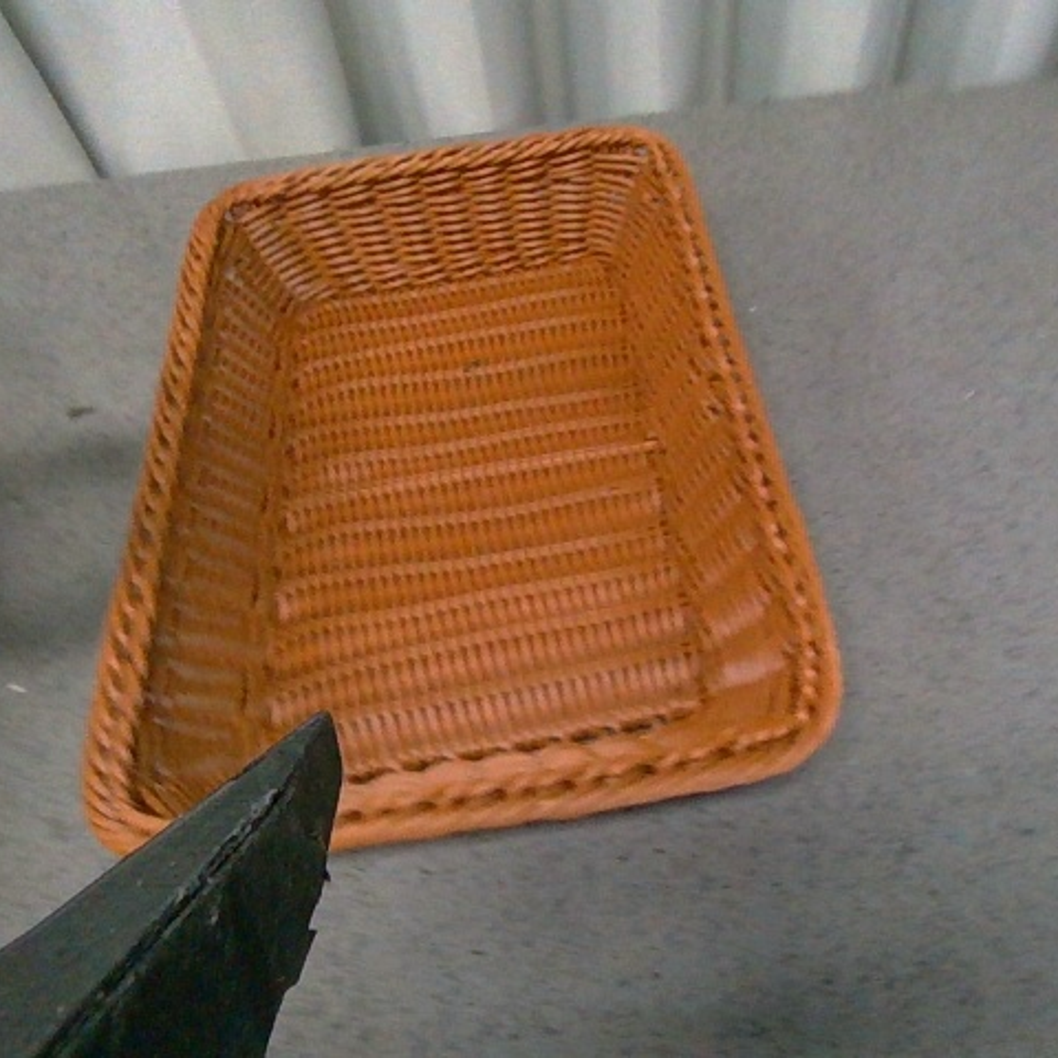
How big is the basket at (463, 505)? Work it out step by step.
True span ≈ 24.1 cm
Opposite edges: (131, 536), (773, 444)
Apparent span = √((773 - 131)² + (536 - 444)²) = 649 px
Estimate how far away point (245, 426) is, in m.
0.392
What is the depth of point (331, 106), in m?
0.558
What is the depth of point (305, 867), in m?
0.093
